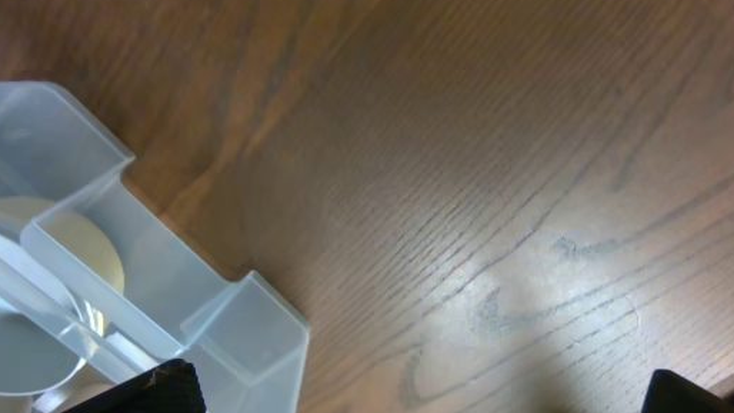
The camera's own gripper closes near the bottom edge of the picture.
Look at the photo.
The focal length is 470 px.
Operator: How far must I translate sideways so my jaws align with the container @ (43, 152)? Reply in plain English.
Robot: The left/right displacement of the container relative to the tool tip is 9.2 inches to the left.
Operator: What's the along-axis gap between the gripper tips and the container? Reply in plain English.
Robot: The forward offset of the container from the gripper's fingertips along the approach axis is 8.2 inches.
